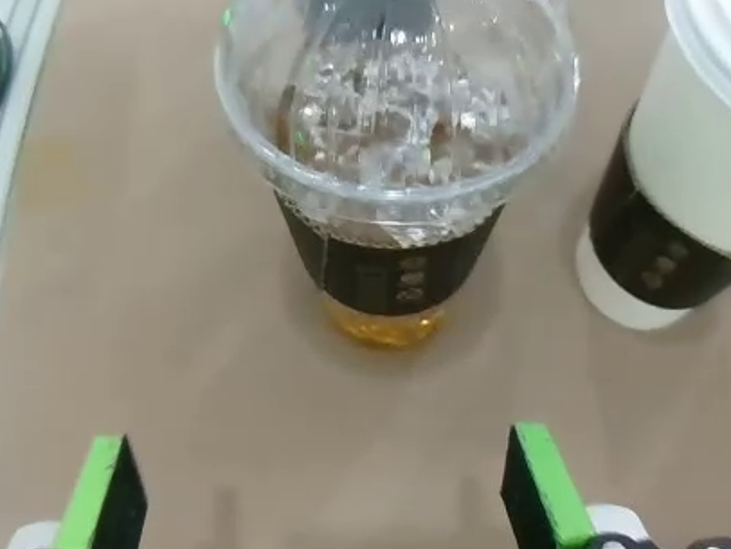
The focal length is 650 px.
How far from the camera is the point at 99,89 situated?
333mm

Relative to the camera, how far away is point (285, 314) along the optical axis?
28.0cm

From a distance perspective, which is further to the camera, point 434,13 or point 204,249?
point 204,249

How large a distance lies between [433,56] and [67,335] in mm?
217

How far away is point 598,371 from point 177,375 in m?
0.180

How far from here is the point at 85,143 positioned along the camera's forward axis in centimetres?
31.8

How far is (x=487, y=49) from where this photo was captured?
13.7cm

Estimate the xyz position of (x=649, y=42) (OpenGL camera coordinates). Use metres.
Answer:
(0.171, 0.140, -0.352)

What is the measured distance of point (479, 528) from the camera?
0.242 metres

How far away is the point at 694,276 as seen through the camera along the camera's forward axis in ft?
0.704

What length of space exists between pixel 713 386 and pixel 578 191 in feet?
0.375

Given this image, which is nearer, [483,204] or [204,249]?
[483,204]

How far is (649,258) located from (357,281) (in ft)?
0.356

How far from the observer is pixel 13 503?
0.242 m

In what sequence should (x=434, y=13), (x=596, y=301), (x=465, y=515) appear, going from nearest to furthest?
1. (x=434, y=13)
2. (x=465, y=515)
3. (x=596, y=301)

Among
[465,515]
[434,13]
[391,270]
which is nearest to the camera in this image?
[434,13]

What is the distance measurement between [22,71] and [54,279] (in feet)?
1.156

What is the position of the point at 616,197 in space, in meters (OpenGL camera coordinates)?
(0.091, 0.028, -0.224)

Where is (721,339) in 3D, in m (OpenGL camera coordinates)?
(0.166, -0.032, -0.274)

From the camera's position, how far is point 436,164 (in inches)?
5.51

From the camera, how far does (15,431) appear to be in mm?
256

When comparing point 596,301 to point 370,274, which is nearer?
point 370,274

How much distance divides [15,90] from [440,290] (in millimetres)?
494
